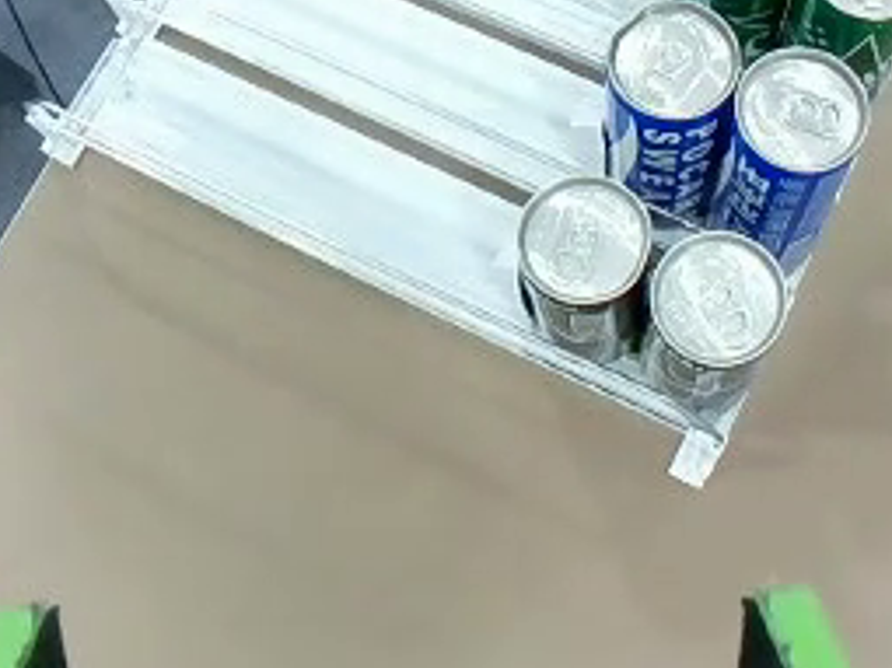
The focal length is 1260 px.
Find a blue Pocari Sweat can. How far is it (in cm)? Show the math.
Position in the image: (669, 64)
Edges: (607, 94), (727, 119)
Apparent size = √((727 − 607)² + (119 − 94)²) = 123 px
Real size ≈ 4.8 cm
Distance from the camera = focal length × real size ÷ apparent size = 1260 × 4.8 ÷ 123 = 49.2 cm
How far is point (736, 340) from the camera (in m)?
0.454
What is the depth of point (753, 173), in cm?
47.1
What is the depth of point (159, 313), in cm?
62.3
